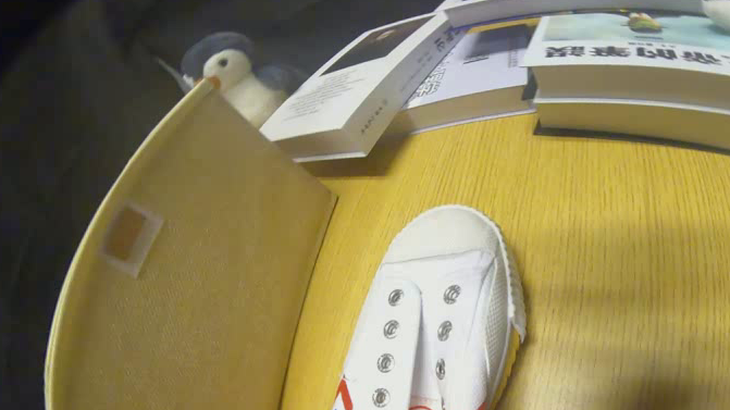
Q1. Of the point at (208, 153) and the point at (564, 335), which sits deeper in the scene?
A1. The point at (208, 153)

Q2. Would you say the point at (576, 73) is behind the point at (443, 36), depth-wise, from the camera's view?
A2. No

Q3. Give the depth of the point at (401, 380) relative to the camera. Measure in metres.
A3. 0.132 meters

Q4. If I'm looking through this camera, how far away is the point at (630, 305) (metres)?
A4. 0.136 meters

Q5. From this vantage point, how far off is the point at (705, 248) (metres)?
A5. 0.125 meters

